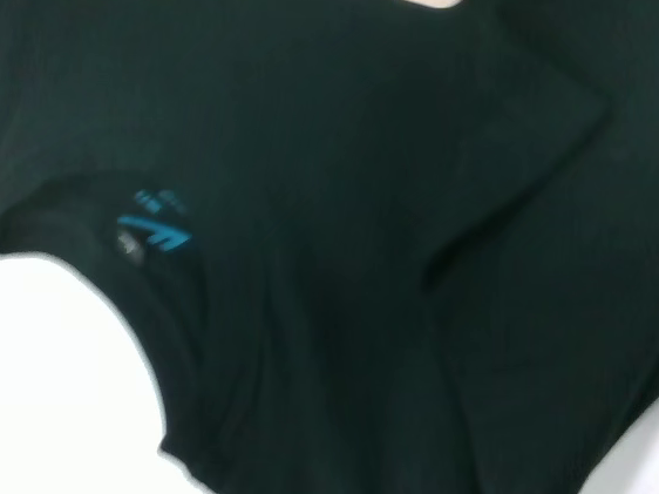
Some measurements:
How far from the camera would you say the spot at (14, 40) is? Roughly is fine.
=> ~41cm
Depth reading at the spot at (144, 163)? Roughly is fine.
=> ~34cm
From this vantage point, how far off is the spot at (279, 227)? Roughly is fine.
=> ~30cm
